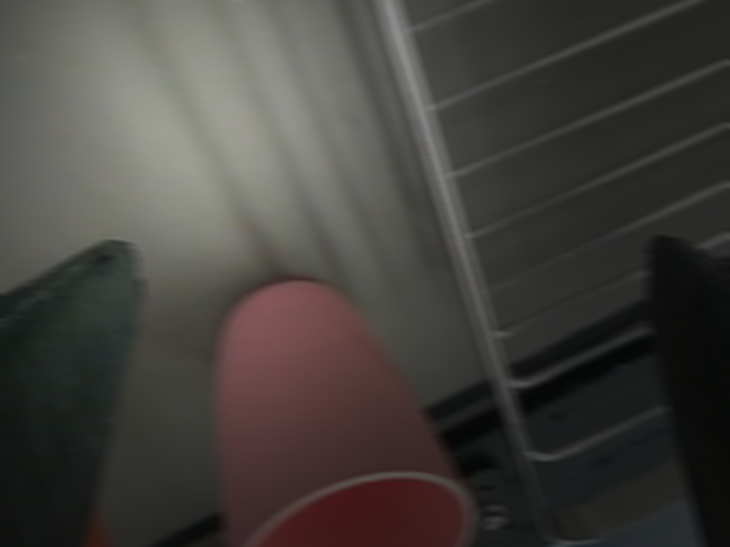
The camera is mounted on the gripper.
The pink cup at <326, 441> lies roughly 5.5 inches from the fingertips.
